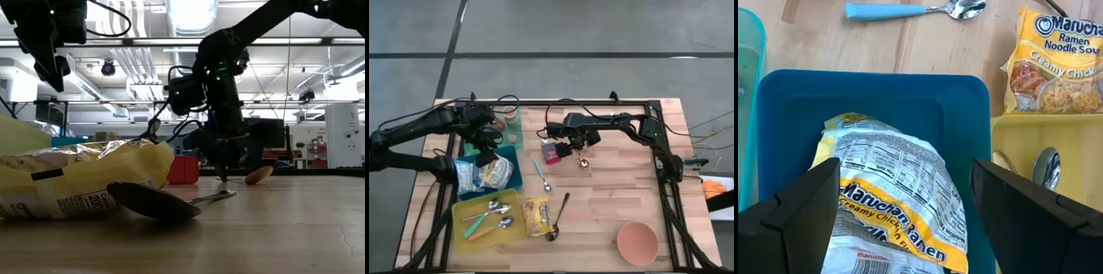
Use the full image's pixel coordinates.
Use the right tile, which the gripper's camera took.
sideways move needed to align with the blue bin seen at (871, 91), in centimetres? 2.0 cm to the left
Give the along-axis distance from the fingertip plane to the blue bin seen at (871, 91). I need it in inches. approx. 6.5 in
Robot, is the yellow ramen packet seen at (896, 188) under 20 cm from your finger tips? yes
